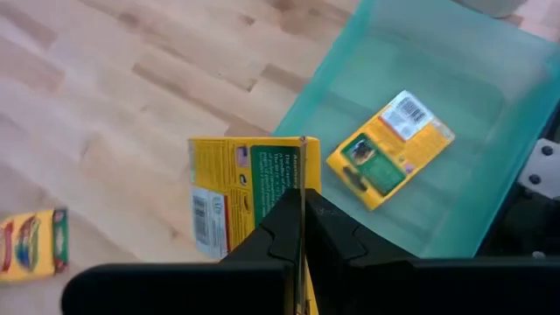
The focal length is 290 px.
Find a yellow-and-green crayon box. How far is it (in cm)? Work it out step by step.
Position in the image: (33, 232)
Edges: (32, 212), (34, 278)
Apparent size = √((34 − 32)² + (278 − 212)²) = 66 px
Real size ≈ 7.3 cm
Distance from the camera = focal length × real size / apparent size = 290 × 7.3 / 66 = 32.1 cm
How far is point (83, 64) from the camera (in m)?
0.371
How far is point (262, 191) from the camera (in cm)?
12.3
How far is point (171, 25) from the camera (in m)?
0.365
